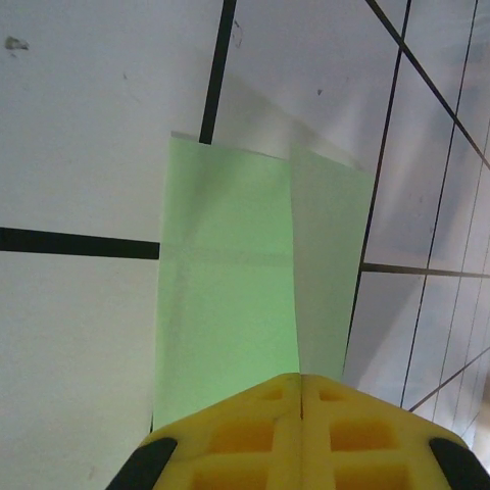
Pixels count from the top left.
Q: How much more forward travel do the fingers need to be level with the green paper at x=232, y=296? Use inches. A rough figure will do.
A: Approximately 1 inch
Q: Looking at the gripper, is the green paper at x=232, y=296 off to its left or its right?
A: Left
